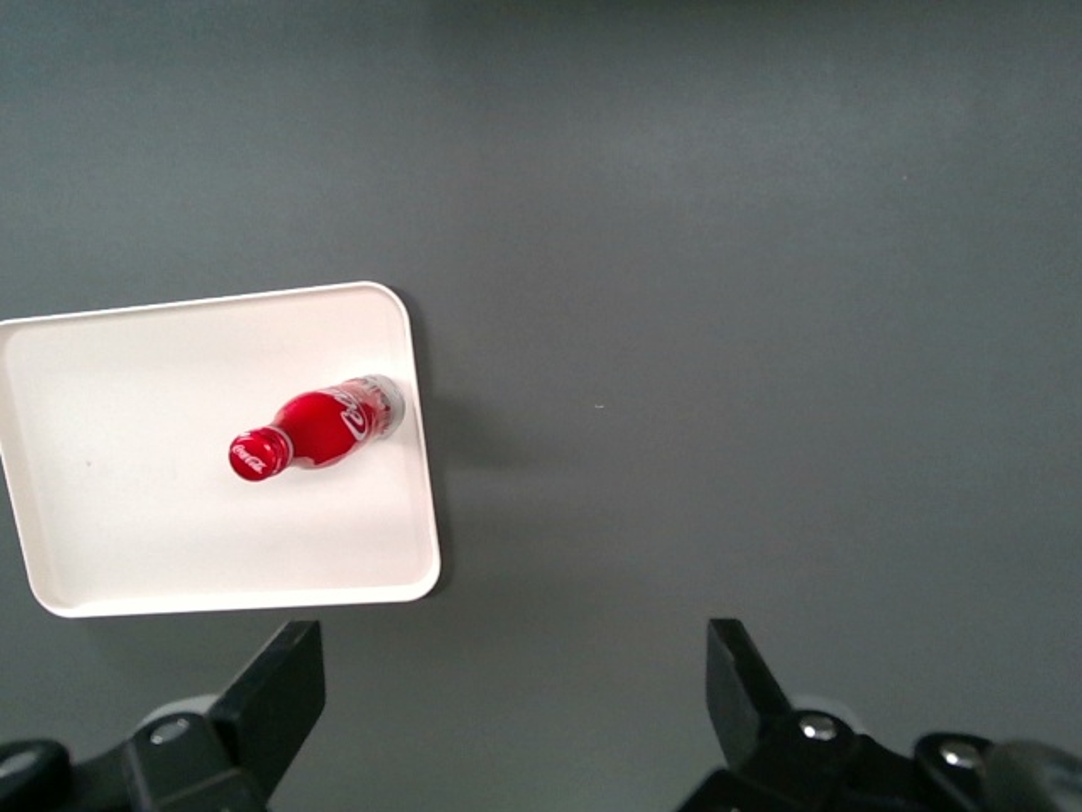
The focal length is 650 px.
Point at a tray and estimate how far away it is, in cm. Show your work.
Location: (125, 405)
Opposite edges: (197, 301), (231, 608)
Size in the image = sqrt((231 - 197)^2 + (608 - 301)^2) = 309 px
True size ≈ 26.8 cm
Depth = focal length * true size / size in the image = 650 * 26.8 / 309 = 56.4 cm
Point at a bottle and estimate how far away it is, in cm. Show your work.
Location: (325, 423)
Opposite edges: (305, 393), (326, 464)
Size in the image = sqrt((326 - 305)^2 + (464 - 393)^2) = 74 px
True size ≈ 4.9 cm
Depth = focal length * true size / size in the image = 650 * 4.9 / 74 = 43.0 cm
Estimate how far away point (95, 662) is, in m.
0.59
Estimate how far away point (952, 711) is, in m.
0.54
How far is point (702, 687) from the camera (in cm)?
55.1
